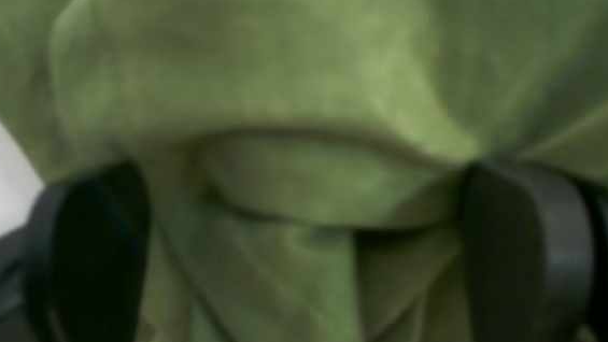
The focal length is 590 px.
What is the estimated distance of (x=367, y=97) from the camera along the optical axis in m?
0.097

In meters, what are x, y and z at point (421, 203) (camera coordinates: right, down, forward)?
(0.021, 0.006, 0.103)

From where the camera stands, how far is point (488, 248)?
9.0 centimetres

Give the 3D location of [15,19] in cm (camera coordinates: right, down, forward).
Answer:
(-5.7, -2.9, 12.1)

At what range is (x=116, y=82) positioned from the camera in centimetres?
10.8

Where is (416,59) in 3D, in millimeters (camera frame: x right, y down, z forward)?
(19, -18, 100)

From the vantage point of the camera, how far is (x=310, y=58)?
0.323ft

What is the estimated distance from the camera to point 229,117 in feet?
0.336

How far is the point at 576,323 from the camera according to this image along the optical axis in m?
0.074

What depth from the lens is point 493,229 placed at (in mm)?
88

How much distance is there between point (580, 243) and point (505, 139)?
0.106 ft

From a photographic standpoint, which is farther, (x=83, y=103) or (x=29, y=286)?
(x=83, y=103)

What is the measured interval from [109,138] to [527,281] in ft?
0.252

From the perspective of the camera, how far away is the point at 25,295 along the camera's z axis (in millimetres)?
77

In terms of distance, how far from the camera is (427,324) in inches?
4.37

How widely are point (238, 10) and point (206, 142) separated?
0.024 metres

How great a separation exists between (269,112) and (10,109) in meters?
0.060

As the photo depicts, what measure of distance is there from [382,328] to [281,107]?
0.150ft

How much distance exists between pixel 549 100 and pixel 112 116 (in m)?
0.077
